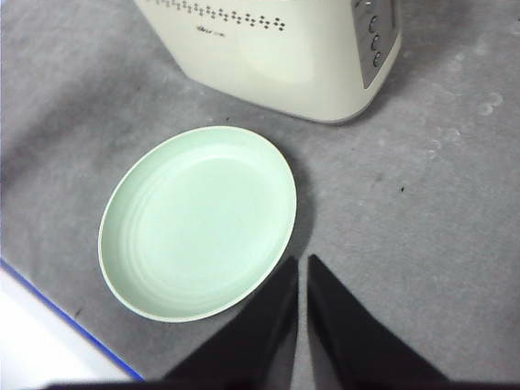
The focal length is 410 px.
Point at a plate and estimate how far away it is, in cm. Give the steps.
Pixel: (196, 227)
Edge pixels: (120, 301), (274, 147)
Size in the image = sqrt((274 - 120)^2 + (301 - 147)^2) = 218 px
Actual size: about 19.8 cm
Distance = focal length * actual size / size in the image = 410 * 19.8 / 218 = 37.2 cm
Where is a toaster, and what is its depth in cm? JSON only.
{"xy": [290, 31], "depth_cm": 32.3}
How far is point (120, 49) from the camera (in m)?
0.590
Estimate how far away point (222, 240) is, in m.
0.398
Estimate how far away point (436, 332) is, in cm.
32.3
